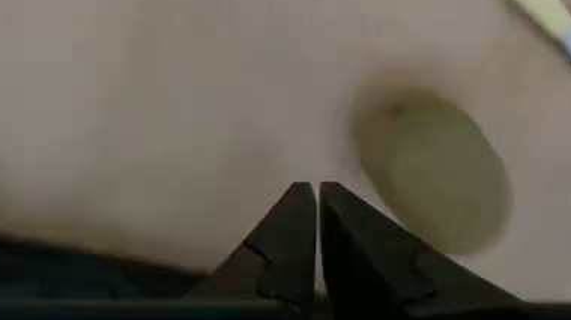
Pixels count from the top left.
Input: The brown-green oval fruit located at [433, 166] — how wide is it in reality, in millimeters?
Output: 46
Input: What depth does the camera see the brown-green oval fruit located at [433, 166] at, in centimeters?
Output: 18.5
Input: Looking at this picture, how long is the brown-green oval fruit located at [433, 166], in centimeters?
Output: 7.1
